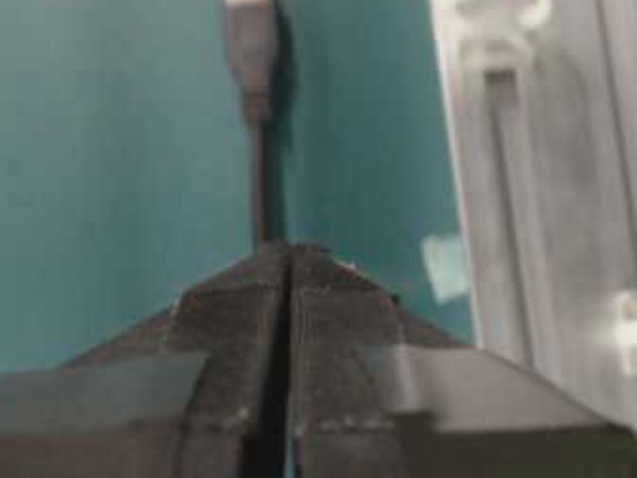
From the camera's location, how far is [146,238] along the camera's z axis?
34.3 centimetres

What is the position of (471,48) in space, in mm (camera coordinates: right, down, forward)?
(38, -48, 309)

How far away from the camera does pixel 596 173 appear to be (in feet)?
1.002

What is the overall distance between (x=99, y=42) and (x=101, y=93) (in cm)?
1.5

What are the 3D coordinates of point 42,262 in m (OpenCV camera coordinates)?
(-0.077, 0.007, 0.345)

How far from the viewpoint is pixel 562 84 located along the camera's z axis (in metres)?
0.309

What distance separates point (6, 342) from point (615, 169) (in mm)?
171

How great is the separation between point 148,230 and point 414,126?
0.079 meters

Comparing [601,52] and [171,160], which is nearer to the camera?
[601,52]

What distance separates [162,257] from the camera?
0.342 metres

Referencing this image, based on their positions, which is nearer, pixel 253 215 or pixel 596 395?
pixel 596 395

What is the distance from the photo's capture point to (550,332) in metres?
0.302

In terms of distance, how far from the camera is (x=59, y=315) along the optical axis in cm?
34.3

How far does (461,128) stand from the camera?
311mm

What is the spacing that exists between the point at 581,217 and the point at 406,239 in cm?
5.1

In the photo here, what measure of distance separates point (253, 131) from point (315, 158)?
0.061 ft

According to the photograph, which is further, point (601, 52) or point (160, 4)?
point (160, 4)

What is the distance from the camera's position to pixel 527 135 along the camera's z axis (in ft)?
1.012

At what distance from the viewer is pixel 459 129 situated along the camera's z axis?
0.311m

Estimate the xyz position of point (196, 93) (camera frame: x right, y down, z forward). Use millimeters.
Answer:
(-34, -41, 347)

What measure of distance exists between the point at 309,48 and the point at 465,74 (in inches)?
2.07
